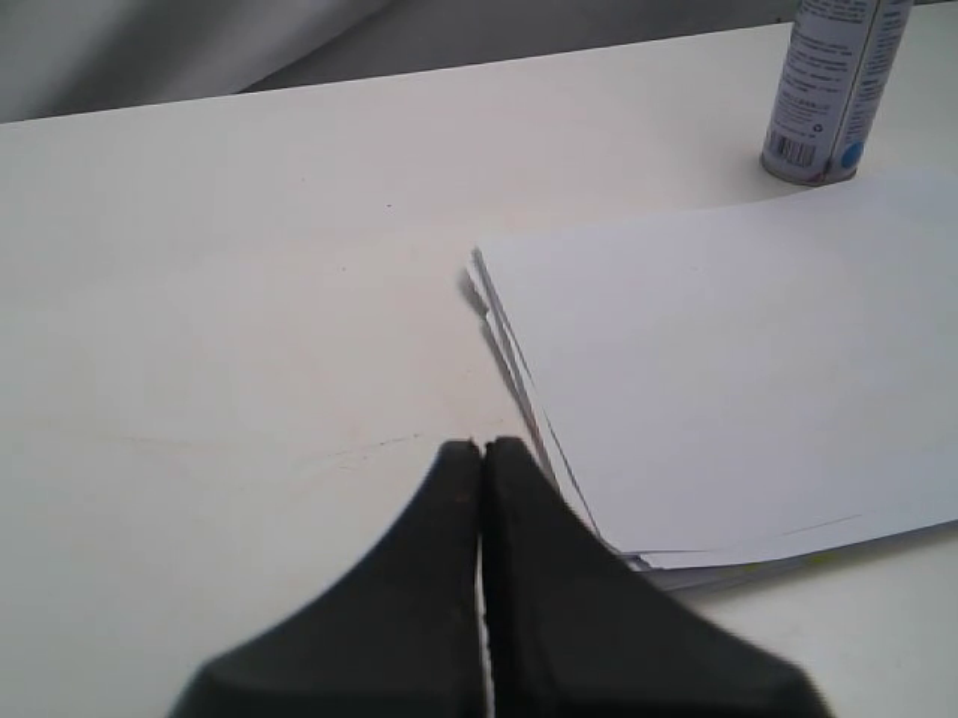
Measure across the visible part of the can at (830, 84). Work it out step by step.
Real size ≈ 5.8 cm
Endpoints: (784, 69), (879, 100)
Size in pixels = sqrt((879 - 784)^2 + (100 - 69)^2) = 100 px
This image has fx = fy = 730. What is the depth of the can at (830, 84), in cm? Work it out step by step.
Distance = focal length * real size / size in pixels = 730 * 5.8 / 100 = 42.3 cm
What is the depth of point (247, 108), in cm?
59.9
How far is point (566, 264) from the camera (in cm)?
41.1
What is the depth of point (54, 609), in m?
0.27
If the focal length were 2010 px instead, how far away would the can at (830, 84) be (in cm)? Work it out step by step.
Distance = focal length * real size / size in pixels = 2010 * 5.8 / 100 = 116.6 cm
